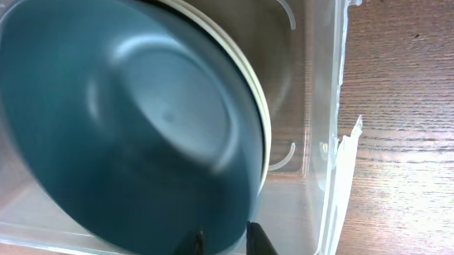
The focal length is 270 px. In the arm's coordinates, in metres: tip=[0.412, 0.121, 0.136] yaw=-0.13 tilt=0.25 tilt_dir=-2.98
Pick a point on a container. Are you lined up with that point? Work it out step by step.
Container: pixel (284, 26)
Where the gripper would land: (261, 101)
Offset right in the image ≈ 0.012 m
Offset up in the image ≈ 0.056 m
Image right, in the arm's axes = (cos(yaw), sin(yaw)) = (cos(-0.13), sin(-0.13)) = (0.992, -0.130)
Image up, in the arm's axes = (-sin(yaw), cos(yaw)) = (0.130, 0.992)
Move = offset right × image right + offset up × image up = 0.012 × (0.992, -0.130) + 0.056 × (0.130, 0.992) = (0.019, 0.054) m
Target = tip + move = (0.412, 0.121) + (0.019, 0.054) = (0.431, 0.175) m
Length of the move = √(0.019² + 0.054²) = 0.057 m
Lined up (within 0.02 m)? 0.057 ≥ 0.02, so no
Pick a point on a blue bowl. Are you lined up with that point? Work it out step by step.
Blue bowl: pixel (126, 101)
Where the gripper would land: (261, 101)
Offset right in the image ≈ -0.097 m
Offset up in the image ≈ 0.006 m
Image right, in the arm's axes = (cos(yaw), sin(yaw)) = (cos(-0.13), sin(-0.13)) = (0.992, -0.130)
Image up, in the arm's axes = (-sin(yaw), cos(yaw)) = (0.130, 0.992)
Move = offset right × image right + offset up × image up = -0.097 × (0.992, -0.130) + 0.006 × (0.130, 0.992) = (-0.095, 0.019) m
Target = tip + move = (0.412, 0.121) + (-0.095, 0.019) = (0.317, 0.140) m
Length of the move = √((-0.095)² + 0.019²) = 0.097 m
Lined up (within 0.02 m)? 0.097 ≥ 0.02, so no
